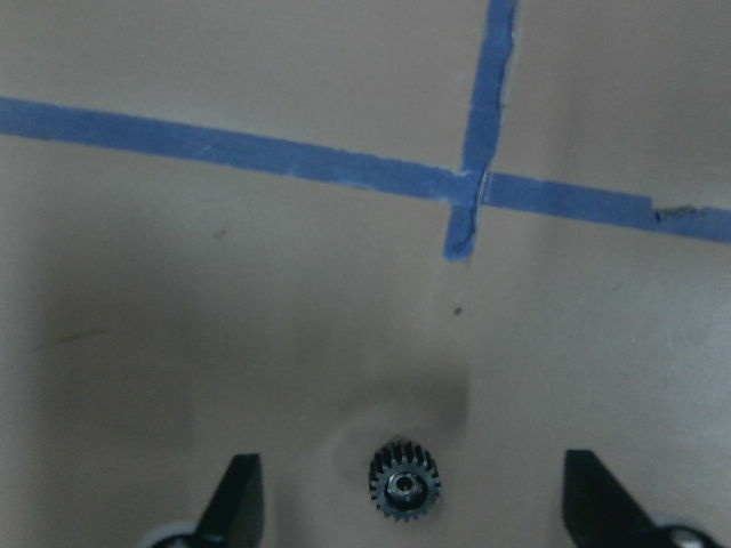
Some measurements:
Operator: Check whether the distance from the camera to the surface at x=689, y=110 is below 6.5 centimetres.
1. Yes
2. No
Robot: 2. No
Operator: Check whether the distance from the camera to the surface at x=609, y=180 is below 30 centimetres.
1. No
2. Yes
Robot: 2. Yes
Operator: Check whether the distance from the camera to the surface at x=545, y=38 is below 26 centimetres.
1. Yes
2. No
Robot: 1. Yes
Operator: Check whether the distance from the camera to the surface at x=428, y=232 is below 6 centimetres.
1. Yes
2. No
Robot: 2. No
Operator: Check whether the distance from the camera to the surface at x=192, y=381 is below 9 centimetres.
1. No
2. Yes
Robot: 1. No
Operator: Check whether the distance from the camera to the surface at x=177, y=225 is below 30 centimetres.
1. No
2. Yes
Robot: 2. Yes
